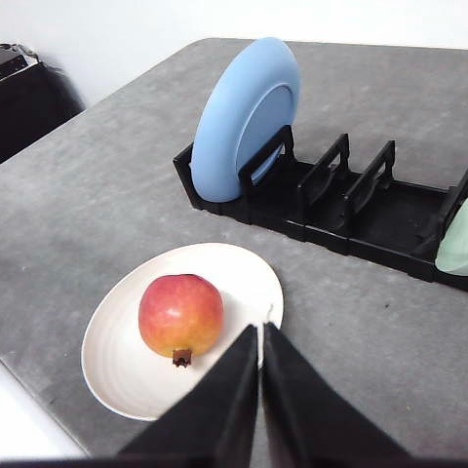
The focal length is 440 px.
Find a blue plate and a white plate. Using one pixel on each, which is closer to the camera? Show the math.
Blue plate: at (253, 99), depth ≈ 44.9 cm
White plate: at (136, 382), depth ≈ 40.5 cm
Comparison: 40.5 < 44.9
Closer to the camera: white plate
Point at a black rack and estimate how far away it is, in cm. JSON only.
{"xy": [377, 218], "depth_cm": 49.0}
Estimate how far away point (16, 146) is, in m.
1.638
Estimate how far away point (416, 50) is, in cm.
77.3
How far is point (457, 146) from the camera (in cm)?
55.9
